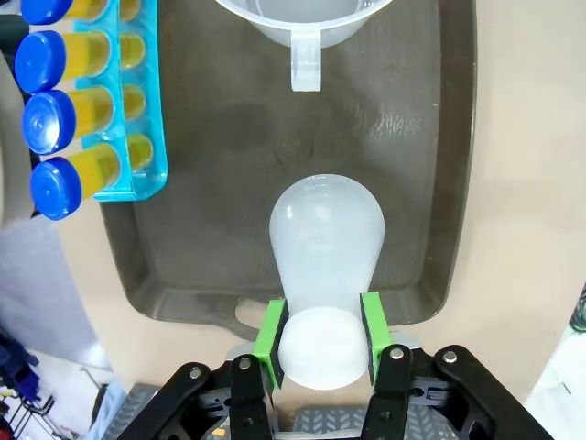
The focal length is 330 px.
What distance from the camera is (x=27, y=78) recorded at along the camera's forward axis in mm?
119

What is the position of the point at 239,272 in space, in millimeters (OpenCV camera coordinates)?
(-50, 42, 292)

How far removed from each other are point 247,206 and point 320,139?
0.078 metres

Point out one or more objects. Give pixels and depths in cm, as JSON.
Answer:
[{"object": "narrow-necked flask", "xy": [325, 242], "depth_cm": 17.9}]

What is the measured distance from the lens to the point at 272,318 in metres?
0.135

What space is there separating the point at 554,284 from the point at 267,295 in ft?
1.032

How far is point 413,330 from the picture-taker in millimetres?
315

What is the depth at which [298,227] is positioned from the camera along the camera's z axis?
0.195 meters

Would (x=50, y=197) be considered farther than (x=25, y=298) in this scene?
No

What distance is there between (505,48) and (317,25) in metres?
0.195

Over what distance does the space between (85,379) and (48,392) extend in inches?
32.80

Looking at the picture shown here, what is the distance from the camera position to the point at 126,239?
26.7 centimetres

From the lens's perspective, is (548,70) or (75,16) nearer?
(75,16)

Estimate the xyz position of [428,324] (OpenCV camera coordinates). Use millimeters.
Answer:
(136, 101, 311)

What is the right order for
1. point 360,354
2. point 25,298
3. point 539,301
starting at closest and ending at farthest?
point 360,354, point 539,301, point 25,298

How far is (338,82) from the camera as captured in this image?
0.733 feet

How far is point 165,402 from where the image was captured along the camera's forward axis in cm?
8.7

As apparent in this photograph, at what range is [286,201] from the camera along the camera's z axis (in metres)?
0.218
